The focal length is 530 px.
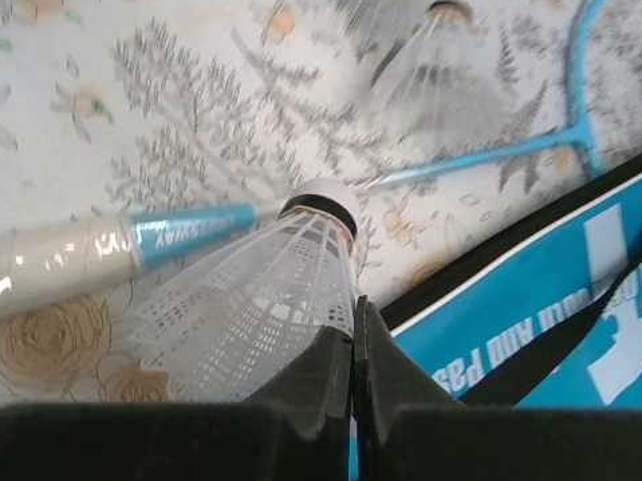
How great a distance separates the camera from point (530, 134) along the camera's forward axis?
0.967ft

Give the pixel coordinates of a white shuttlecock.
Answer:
[252, 302]

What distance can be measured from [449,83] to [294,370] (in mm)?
221

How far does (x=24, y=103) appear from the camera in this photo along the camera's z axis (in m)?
0.20

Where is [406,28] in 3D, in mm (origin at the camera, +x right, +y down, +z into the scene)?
(44, -108, 267)

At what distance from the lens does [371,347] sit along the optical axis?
106mm

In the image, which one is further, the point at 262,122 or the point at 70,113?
the point at 262,122

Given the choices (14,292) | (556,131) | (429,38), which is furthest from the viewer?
(556,131)

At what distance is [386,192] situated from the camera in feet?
0.84

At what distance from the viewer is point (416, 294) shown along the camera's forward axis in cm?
24.2

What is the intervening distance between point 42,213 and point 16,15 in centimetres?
7.4

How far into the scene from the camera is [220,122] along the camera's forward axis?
0.751 ft

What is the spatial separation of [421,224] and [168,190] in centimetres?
12.2

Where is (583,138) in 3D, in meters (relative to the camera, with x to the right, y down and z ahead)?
(0.155, -0.060, 0.300)

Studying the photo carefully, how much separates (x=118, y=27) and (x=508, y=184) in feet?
0.67

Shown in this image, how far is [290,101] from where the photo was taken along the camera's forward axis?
0.792 ft

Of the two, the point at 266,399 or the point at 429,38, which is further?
the point at 429,38

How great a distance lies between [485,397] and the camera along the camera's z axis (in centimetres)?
24.7
